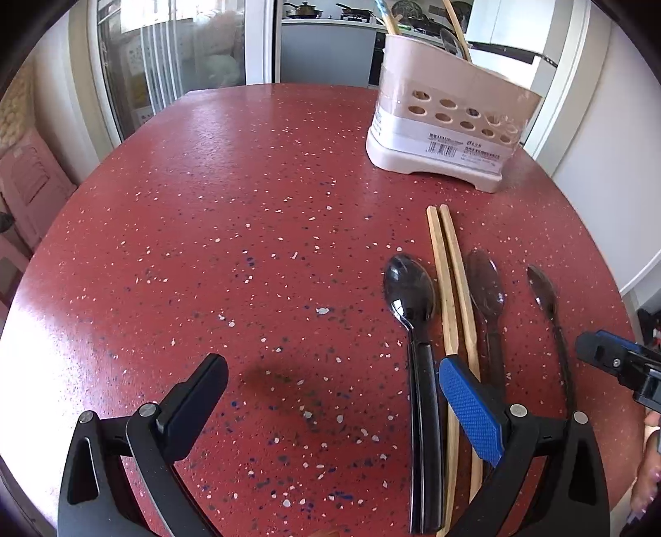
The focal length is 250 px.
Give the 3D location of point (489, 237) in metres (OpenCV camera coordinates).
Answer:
(0.134, -0.039, 0.188)

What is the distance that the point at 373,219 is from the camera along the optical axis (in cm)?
18.2

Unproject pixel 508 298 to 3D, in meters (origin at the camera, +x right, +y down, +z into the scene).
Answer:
(0.128, 0.012, 0.155)

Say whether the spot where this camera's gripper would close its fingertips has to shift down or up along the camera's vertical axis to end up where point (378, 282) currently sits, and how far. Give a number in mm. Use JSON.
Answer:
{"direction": "up", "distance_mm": 35}

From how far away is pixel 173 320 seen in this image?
4.96 inches

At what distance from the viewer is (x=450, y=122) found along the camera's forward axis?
172 millimetres

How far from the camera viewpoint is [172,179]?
0.654 ft

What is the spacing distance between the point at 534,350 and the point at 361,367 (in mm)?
128

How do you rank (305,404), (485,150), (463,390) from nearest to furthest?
(463,390) < (305,404) < (485,150)

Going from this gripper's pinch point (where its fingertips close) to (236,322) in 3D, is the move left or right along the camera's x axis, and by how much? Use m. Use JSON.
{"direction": "left", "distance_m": 0.053}

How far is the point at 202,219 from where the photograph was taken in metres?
0.17

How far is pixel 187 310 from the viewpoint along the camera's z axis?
0.13 metres

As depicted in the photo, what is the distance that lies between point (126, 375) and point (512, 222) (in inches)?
13.30

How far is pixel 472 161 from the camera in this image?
0.669ft

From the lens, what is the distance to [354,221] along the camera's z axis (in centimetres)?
18.0

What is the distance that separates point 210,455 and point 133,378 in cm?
6.3

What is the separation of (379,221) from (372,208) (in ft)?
0.05

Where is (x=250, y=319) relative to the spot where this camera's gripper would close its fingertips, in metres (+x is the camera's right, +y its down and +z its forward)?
(-0.045, -0.015, 0.002)

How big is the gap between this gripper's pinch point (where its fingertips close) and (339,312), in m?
0.02

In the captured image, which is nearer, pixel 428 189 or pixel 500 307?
pixel 500 307

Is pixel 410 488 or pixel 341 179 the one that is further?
pixel 341 179

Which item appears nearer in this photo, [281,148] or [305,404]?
[305,404]

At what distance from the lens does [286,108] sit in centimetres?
31.0

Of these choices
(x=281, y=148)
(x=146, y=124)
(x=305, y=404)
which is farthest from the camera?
(x=146, y=124)

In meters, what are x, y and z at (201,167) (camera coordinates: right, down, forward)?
(-0.131, -0.114, 0.210)

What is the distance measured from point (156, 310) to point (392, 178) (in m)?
0.22

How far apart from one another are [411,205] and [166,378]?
21.1 centimetres
